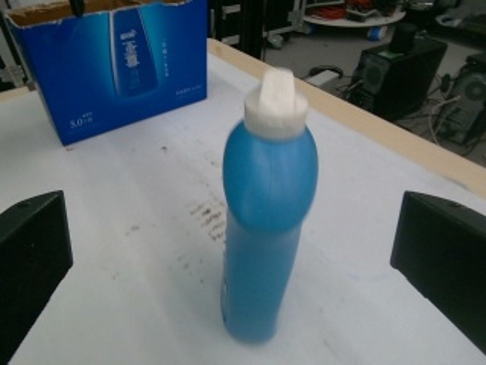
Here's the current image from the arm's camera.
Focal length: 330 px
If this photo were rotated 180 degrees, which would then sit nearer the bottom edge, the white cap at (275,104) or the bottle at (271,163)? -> the white cap
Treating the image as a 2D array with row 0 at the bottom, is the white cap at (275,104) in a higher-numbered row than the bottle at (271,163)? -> yes
